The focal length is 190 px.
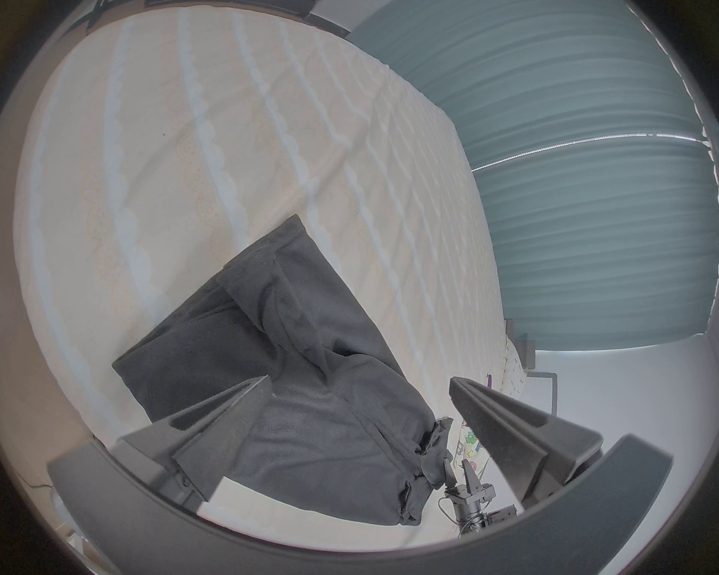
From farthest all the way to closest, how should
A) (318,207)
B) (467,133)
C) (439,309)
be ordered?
(467,133)
(439,309)
(318,207)

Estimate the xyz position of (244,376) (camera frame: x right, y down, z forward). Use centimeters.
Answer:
(-7.7, 5.9, 11.2)

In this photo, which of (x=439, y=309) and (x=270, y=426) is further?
(x=439, y=309)

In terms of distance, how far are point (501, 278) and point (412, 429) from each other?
1.647 metres

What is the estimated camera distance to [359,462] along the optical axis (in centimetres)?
17.7

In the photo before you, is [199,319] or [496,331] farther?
[496,331]

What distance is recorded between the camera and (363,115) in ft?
0.824

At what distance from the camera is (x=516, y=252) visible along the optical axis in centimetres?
125.0

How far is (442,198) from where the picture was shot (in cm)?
44.6

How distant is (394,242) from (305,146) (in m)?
0.166

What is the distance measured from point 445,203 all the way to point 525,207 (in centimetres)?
119.2

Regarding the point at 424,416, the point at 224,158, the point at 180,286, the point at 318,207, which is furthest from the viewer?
the point at 424,416

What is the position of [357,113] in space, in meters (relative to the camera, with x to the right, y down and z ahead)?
(-0.002, -0.274, 0.242)

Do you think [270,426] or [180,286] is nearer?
[180,286]

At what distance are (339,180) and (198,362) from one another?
0.704ft

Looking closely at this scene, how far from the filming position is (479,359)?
1.984 ft

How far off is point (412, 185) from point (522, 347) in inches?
76.53

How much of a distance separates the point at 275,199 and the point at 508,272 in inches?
70.32

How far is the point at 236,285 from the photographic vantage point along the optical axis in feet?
0.361

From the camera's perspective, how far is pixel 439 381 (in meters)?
0.358

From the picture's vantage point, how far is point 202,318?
0.100 m

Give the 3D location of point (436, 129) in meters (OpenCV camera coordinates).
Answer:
(0.286, -0.583, 0.565)

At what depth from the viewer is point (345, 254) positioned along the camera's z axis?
0.670 ft
